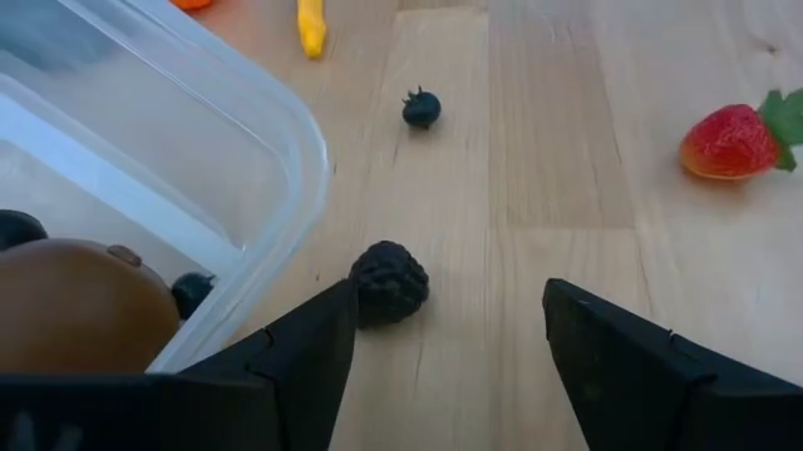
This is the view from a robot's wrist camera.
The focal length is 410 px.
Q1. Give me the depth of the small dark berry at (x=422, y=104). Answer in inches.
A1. Approximately 6.3 inches.

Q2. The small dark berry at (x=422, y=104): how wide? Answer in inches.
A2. About 0.6 inches, judging by the image.

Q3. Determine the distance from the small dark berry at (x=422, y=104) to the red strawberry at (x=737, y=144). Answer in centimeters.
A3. roughly 10.6 centimeters

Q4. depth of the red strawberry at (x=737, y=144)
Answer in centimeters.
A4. 12.7 centimeters, roughly.

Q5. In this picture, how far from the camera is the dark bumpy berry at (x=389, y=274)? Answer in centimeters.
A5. 12.0 centimeters, roughly.

